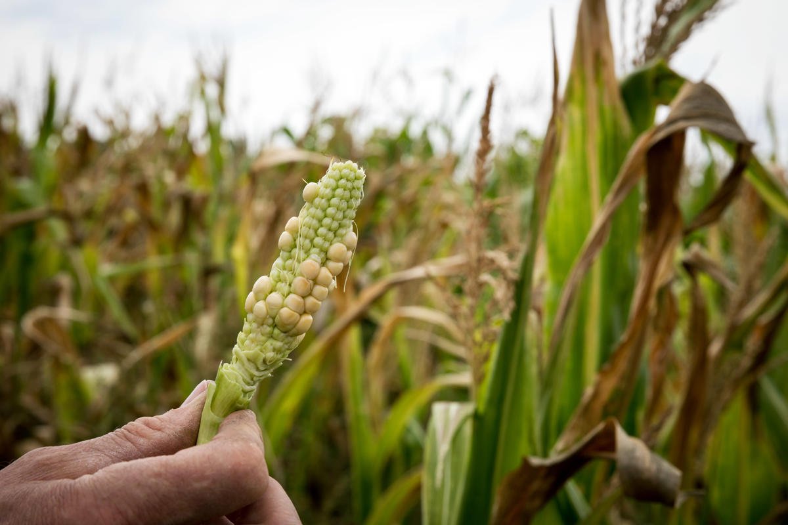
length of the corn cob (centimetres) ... 12
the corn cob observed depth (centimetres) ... 32
